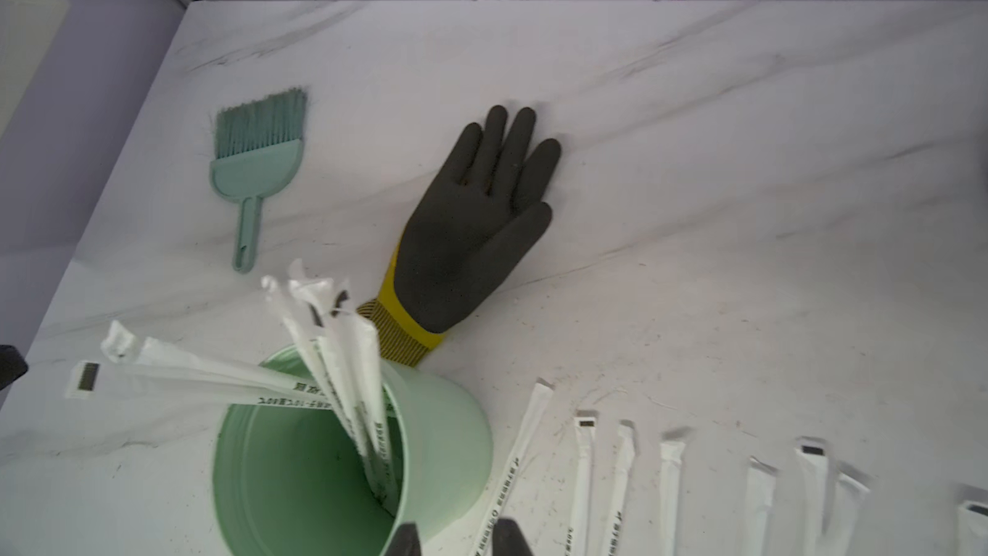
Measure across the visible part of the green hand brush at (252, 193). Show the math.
Physical size ≈ 18.9 cm
Edges: (243, 272), (263, 99)
Size in pixels = √((263 - 243)² + (272 - 99)²) = 174 px
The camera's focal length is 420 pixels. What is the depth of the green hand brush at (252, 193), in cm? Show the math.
Depth = focal length · physical size / size in pixels = 420 · 18.9 / 174 = 45.6 cm
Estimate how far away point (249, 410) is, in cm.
21.7
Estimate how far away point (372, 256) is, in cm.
38.8
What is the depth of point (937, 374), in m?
0.247
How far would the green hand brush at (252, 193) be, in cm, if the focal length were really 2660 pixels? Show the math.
Depth = focal length · physical size / size in pixels = 2660 · 18.9 / 174 = 288.9 cm
